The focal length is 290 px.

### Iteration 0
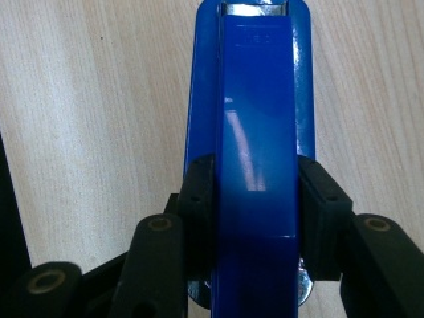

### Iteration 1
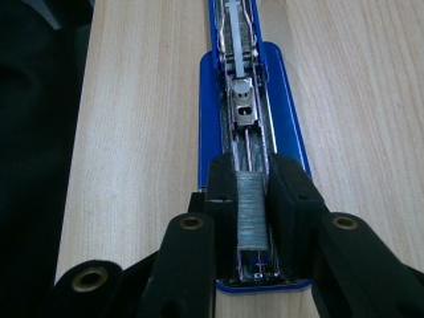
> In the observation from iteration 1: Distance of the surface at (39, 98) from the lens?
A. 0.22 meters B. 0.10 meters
A.
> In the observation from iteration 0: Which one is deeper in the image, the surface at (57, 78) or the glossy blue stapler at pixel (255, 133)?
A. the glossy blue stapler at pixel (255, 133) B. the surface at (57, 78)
B.
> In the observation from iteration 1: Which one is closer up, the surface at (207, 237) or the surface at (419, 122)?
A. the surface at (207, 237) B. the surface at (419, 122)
A.
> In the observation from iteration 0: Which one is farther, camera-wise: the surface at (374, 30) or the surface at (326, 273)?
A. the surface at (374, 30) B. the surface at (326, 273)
A.
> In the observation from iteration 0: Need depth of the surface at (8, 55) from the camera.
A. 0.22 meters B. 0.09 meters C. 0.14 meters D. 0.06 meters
C.
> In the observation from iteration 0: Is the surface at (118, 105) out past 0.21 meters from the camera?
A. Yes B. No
B.
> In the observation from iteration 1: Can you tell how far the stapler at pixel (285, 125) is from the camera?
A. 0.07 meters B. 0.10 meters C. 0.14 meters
C.
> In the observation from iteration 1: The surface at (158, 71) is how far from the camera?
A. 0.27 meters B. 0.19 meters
B.
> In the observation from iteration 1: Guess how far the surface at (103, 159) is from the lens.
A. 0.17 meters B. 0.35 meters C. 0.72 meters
A.
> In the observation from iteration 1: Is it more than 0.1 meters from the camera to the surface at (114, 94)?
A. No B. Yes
B.
